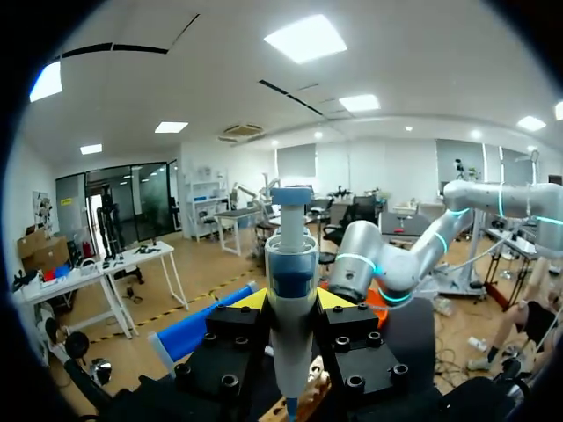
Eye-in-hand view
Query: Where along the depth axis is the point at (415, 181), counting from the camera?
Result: 4.18 meters
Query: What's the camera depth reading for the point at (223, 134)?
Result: 4.12 meters
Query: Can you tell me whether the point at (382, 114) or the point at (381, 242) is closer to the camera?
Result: the point at (381, 242)
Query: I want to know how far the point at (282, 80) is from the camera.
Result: 1.90 meters
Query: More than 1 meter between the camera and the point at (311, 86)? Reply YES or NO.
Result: YES
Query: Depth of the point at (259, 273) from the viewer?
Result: 2.61 meters
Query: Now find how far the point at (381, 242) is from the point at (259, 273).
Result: 2.40 meters
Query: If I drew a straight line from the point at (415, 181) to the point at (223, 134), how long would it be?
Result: 5.21 meters
